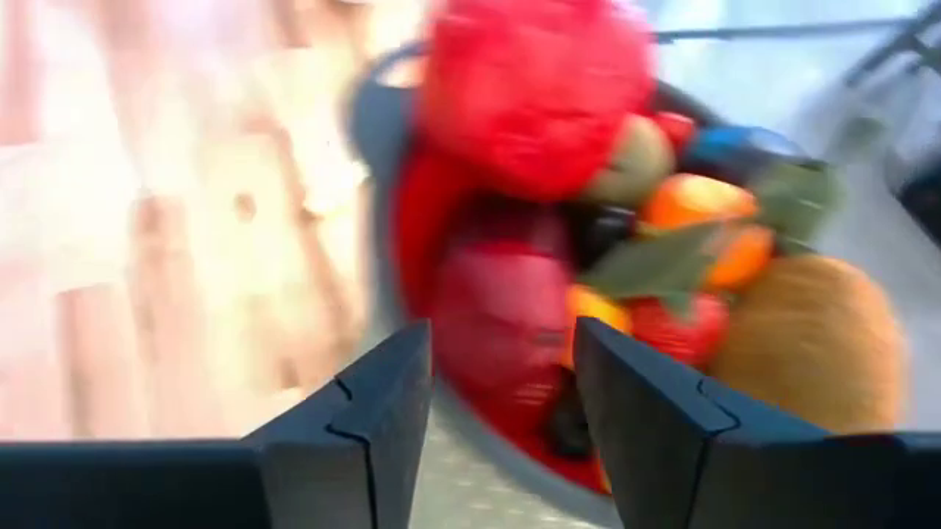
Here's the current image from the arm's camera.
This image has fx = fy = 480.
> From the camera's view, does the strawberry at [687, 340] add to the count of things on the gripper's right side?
Yes
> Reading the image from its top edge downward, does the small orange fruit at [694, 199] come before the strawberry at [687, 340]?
Yes
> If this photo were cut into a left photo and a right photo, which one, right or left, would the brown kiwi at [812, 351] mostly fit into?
Right
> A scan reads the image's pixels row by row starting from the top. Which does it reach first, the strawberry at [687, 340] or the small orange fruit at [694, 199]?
The small orange fruit
